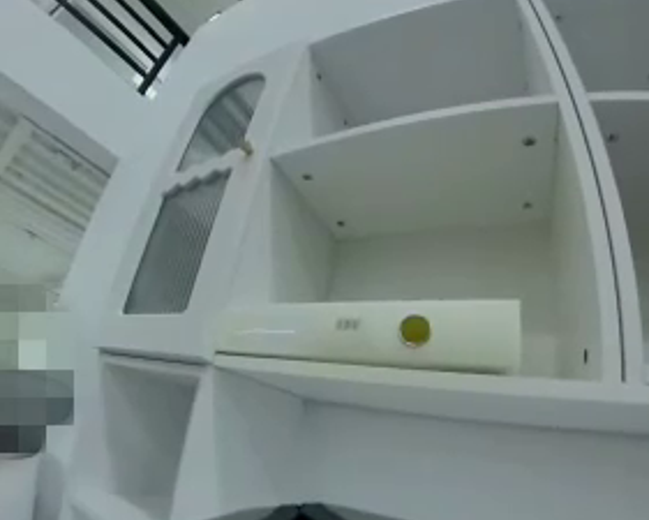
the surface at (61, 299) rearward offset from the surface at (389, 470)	96.6 cm
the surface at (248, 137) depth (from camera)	56.3 cm
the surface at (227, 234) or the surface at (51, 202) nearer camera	the surface at (227, 234)
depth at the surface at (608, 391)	20.8 cm
